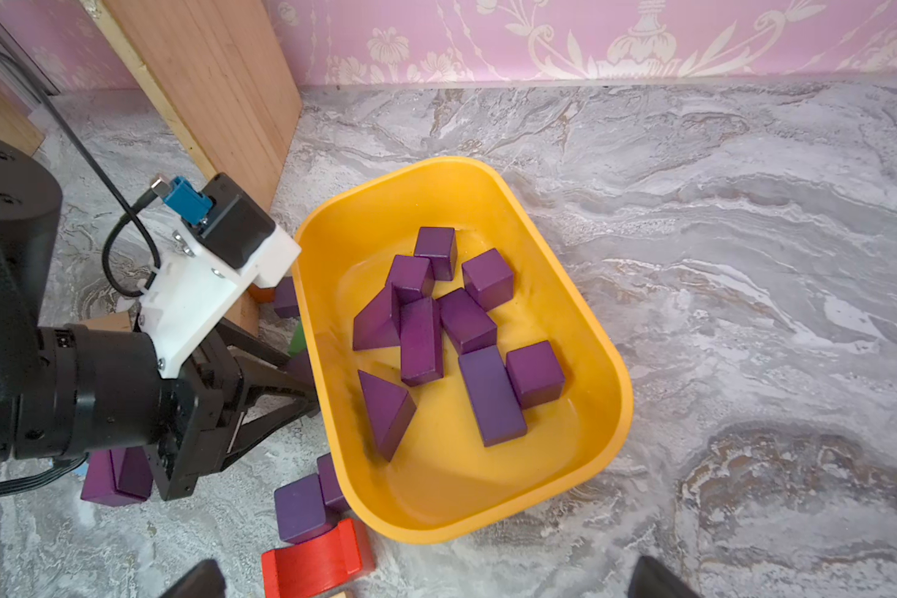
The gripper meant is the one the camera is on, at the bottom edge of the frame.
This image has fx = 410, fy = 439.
Input: How much does the wrist need to advance for the fingertips to be even with the purple bar at (421, 337)?
Output: about 21.0 cm
Input: is the gripper right of the purple brick at (482, 367)
(Y/N)
Output: N
Input: The purple cube at (487, 271), left or right of the fingertips, and how much?
Output: 4.7 cm right
Input: The purple cube at (487, 271) — depth?
Output: about 30.6 cm
Input: would 39 cm of forward travel leave the gripper short of the purple brick at (482, 367)
(Y/N)
Output: N
